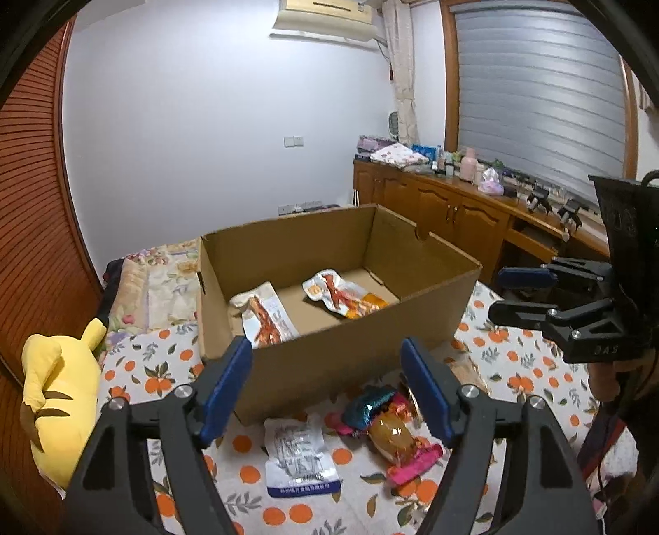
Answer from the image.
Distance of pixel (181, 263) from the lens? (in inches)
41.1 in from the camera.
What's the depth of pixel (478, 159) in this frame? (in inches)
The depth is 59.9 in.
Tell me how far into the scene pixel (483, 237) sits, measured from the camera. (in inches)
49.4 in.
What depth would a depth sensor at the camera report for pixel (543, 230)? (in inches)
Roughly 41.3 in from the viewpoint.
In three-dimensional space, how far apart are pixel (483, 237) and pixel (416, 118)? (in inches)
It comes to 51.3 in.
